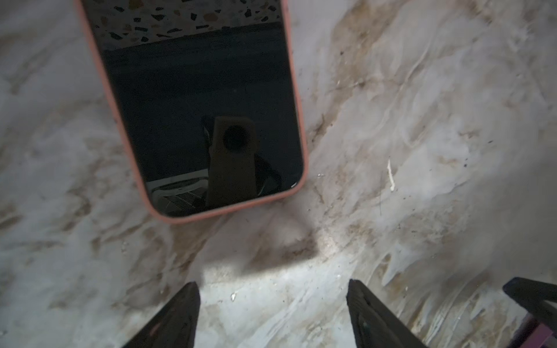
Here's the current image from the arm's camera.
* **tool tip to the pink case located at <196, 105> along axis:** 0.023 m
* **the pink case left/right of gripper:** left
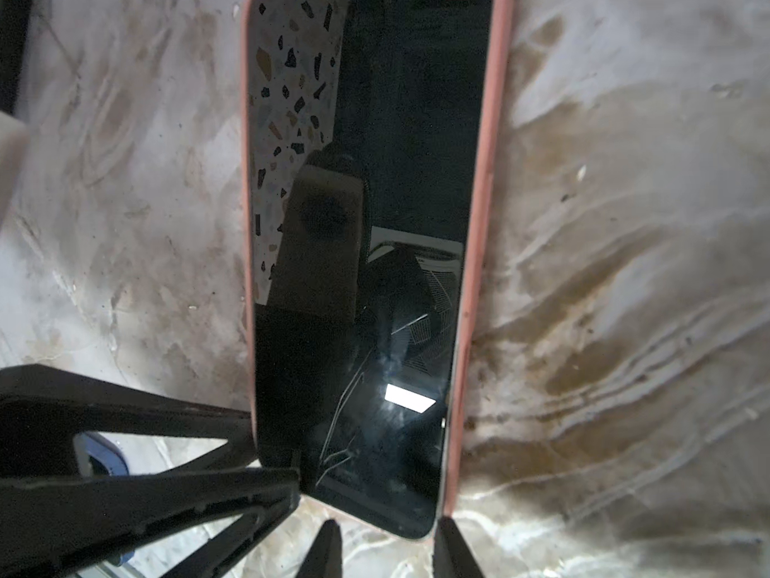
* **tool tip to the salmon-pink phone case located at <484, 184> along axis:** 0.038 m
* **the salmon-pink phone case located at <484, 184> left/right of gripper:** right
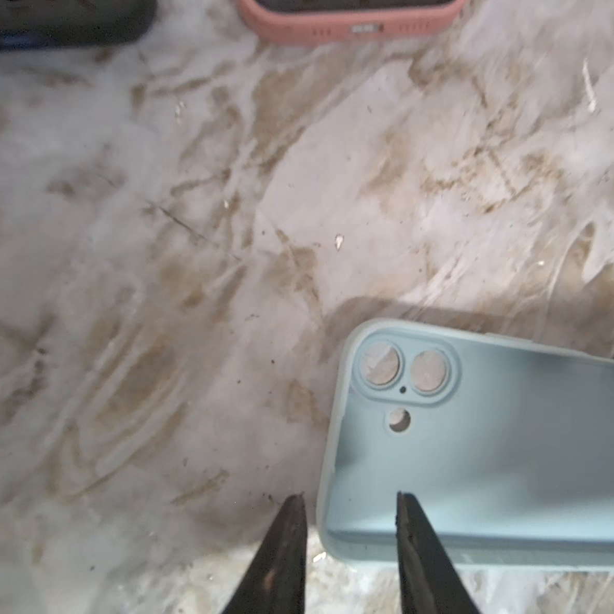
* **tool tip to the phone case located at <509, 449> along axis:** 0.035 m
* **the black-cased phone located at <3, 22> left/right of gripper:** left
